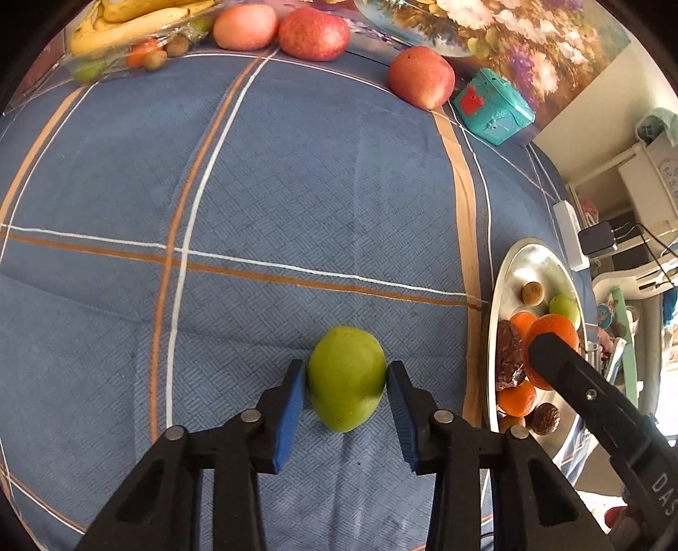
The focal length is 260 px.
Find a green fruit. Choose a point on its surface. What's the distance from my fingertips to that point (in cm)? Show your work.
Where the fingertips would meet: at (342, 365), depth ~ 13.1 cm
Green fruit: at (347, 364), depth ~ 11.2 cm
Ahead = object depth - fingertip depth = 11.2 - 13.1 = -1.9 cm
Right of the fingertips ~ 0.2 cm
Down from the fingertips ~ -0.5 cm
Distance = sqrt(ahead**2 + right**2 + down**2) = sqrt((-1.9)**2 + 0.2**2 + (-0.5)**2) = 2.0 cm
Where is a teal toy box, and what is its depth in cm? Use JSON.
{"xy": [493, 109], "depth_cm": 21.8}
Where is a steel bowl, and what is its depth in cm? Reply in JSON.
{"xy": [528, 261], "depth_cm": 21.3}
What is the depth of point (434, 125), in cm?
22.4
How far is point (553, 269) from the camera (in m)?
0.224
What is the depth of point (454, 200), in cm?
20.1
